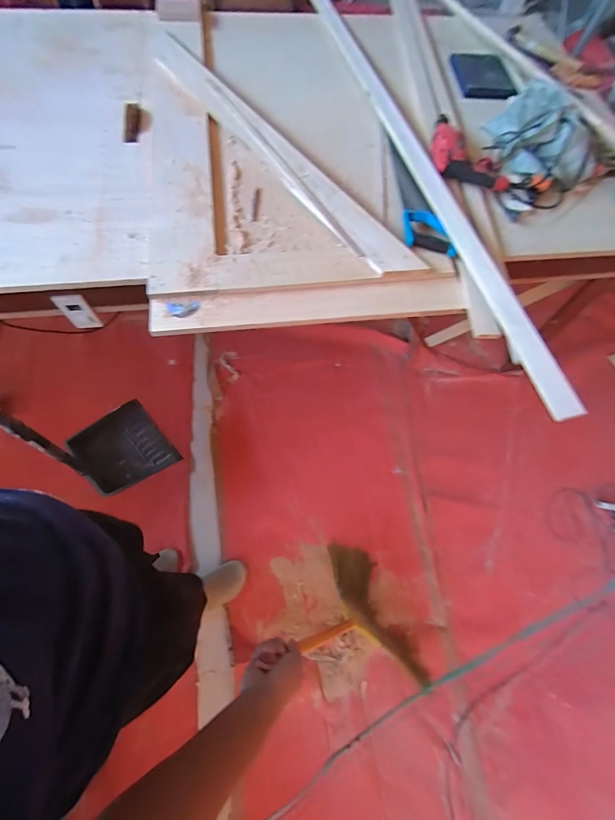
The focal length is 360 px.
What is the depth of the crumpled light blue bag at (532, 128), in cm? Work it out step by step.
Edges: (513, 97), (570, 189)
True size ~ 30.5 cm
Apparent size = sqrt((570 - 513)**2 + (189 - 97)**2) = 108 px
Depth = focal length * true size / apparent size = 360 * 30.5 / 108 = 101.7 cm
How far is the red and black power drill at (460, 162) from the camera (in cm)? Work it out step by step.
Edges: (437, 118), (506, 190)
True size ~ 27.2 cm
Apparent size = sqrt((506 - 437)**2 + (190 - 118)**2) = 100 px
Depth = focal length * true size / apparent size = 360 * 27.2 / 100 = 97.9 cm
